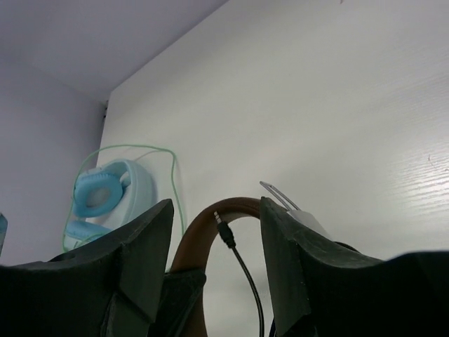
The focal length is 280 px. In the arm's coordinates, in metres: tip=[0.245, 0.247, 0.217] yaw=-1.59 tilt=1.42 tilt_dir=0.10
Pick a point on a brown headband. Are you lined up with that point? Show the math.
Brown headband: pixel (193, 248)
Going straight down, the gripper lands at: (344, 258)
Error right in the picture: about -0.078 m
Error up in the picture: about 0.000 m
Picture right, in the arm's axes = (cos(yaw), sin(yaw)) = (cos(-1.59), sin(-1.59)) = (-0.019, -1.000)
Picture up, in the arm's axes = (-sin(yaw), cos(yaw)) = (1.000, -0.019)
Move = error right * picture right + error up * picture up = -0.078 * (-0.019, -1.000) + 0.000 * (1.000, -0.019) = (0.001, 0.078) m
Goal = tip + move = (0.245, 0.247) + (0.001, 0.078) = (0.246, 0.325) m
Length of the move = sqrt(0.001^2 + 0.078^2) = 0.078 m
Lined up (within 0.02 m)? 0.078 >= 0.02, so no
